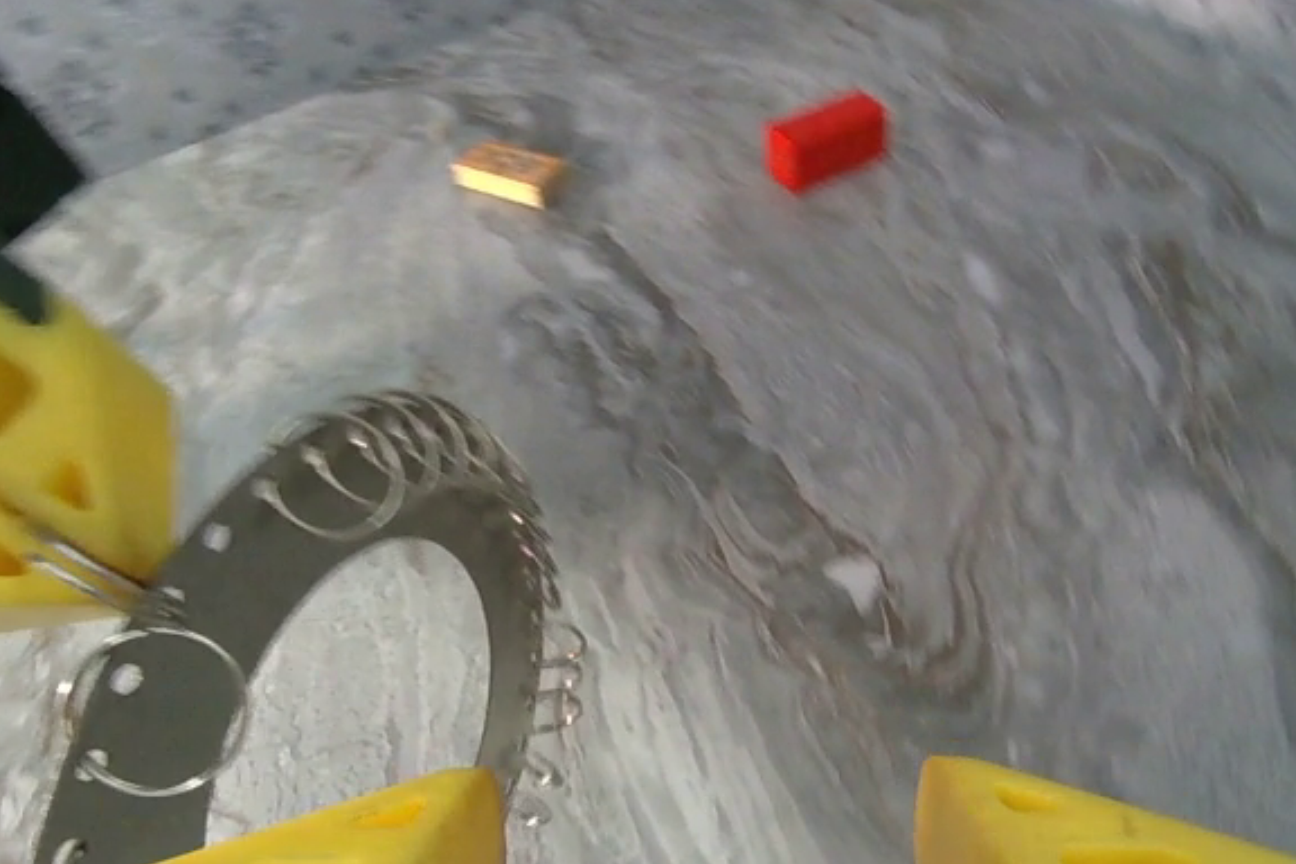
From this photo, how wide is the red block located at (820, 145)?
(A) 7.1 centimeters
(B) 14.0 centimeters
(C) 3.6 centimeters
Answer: (C) 3.6 centimeters
